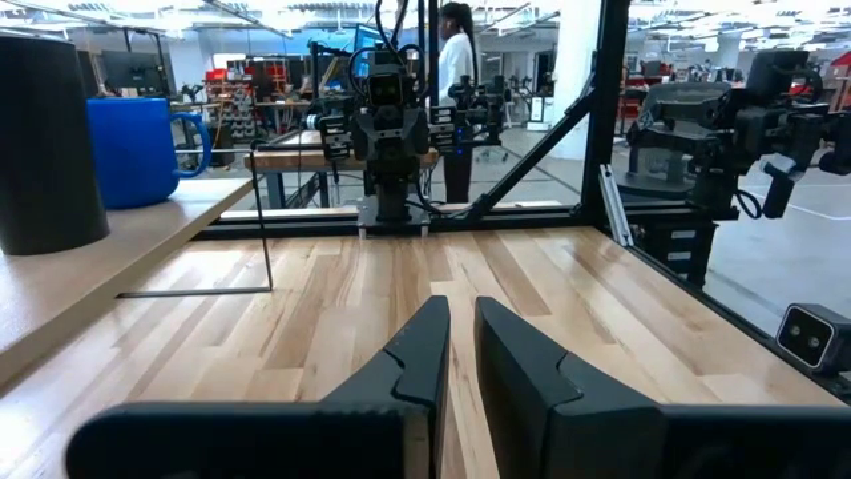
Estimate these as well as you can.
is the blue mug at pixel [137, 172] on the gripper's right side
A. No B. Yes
A.
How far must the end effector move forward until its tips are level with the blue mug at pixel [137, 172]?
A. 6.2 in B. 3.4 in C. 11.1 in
C.
